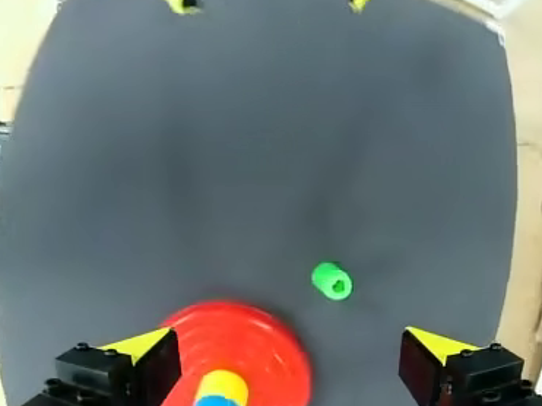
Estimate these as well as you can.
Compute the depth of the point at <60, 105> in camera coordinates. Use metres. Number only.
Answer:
0.308
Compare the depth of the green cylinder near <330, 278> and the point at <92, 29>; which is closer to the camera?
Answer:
green cylinder near <330, 278>
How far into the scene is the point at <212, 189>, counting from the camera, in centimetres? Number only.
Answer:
29.8
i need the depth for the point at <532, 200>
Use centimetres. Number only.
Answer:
101.7
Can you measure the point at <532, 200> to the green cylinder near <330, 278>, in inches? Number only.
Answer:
53.4
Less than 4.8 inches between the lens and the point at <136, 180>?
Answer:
No.
